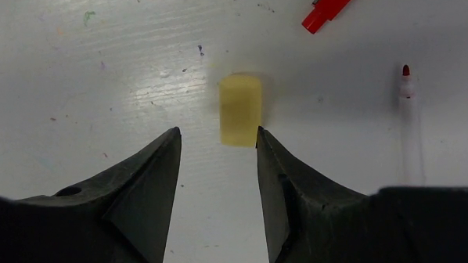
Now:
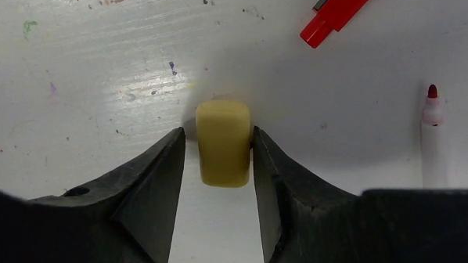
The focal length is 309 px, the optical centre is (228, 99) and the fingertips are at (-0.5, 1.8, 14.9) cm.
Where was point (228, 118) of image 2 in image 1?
[243, 92]
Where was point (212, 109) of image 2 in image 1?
[230, 84]
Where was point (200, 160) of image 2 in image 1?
[220, 125]
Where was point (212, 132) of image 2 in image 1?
[229, 103]
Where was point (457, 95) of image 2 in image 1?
[425, 73]
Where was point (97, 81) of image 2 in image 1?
[139, 60]
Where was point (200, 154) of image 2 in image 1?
[220, 120]
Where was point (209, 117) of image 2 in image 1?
[227, 91]
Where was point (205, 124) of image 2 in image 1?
[224, 97]
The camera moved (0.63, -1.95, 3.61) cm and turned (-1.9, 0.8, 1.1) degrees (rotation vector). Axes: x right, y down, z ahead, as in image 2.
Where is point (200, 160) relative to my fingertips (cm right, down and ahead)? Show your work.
In image 1: (220, 125)
Lens distortion: small
Without the rotation = (220, 125) rotated by (1.9, -0.8, -1.1) degrees = (216, 115)
Disparity in y = 115 - 160 = -45 px
Pixels from centre = 115 - 99 = 16 px
Depth = (focal length * move down - pixels from centre * move ahead) / disparity = (309 * (-1.95) - 16 * 3.61) / (-45) = (-602.55 - 57.76) / (-45) = -660.31 / (-45) = 14.7 cm
Right of the camera = (x - centre x) * depth / focal length = (200 - 228) * 14.7 / 309 = -1.3 cm
Down from the camera = (y - centre y) * depth / focal length = (160 - 99) * 14.7 / 309 = 2.9 cm
From the fingertips = (right, down, depth) - fingertips = (-1.3, 2.9, 14.7) - (-0.5, 1.8, 14.9) = (-0.8, 1.1, -0.2) cm
Between the fingers? yes
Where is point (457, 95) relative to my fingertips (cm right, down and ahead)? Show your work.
In image 1: (425, 73)
Lens distortion: small
Without the rotation = (425, 73) rotated by (1.9, -0.8, -1.1) degrees = (419, 59)
Disparity in x = 419 - 457 = -38 px
Pixels from centre = 419 - 228 = 191 px
Depth = (focal length * move right - pixels from centre * move ahead) / disparity = (309 * 0.63 - 191 * 3.61) / (-38) = (194.67 - 689.51) / (-38) = -494.84 / (-38) = 13.0 cm
Right of the camera ≈ 9.8 cm
Down from the camera ≈ -0.2 cm
From the fingertips = (right, down, depth) - fingertips = (9.8, -0.2, 13.0) - (-0.5, 1.8, 14.9) = (10.3, -2.0, -1.9) cm
Between the fingers? no
